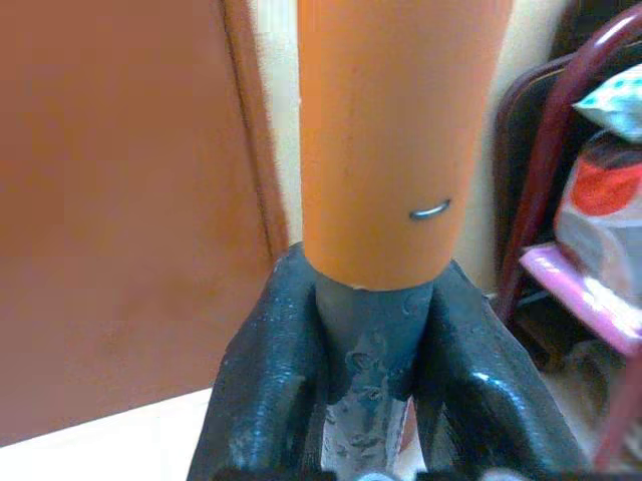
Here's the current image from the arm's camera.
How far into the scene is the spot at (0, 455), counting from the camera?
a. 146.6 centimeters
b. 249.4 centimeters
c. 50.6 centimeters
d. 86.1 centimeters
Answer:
d
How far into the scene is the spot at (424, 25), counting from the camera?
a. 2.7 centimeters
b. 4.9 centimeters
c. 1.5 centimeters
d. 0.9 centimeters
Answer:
b
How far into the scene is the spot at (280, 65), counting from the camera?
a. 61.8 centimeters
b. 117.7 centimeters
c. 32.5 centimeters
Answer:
a
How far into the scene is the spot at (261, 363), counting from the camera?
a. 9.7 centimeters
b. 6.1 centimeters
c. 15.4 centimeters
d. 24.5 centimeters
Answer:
b
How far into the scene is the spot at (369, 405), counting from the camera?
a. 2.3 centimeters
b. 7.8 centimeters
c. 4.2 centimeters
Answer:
b
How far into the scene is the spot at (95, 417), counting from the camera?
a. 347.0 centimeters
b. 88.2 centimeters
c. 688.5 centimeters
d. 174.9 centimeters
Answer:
b
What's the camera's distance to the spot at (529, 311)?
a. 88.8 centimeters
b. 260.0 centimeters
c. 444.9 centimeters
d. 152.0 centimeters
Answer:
a
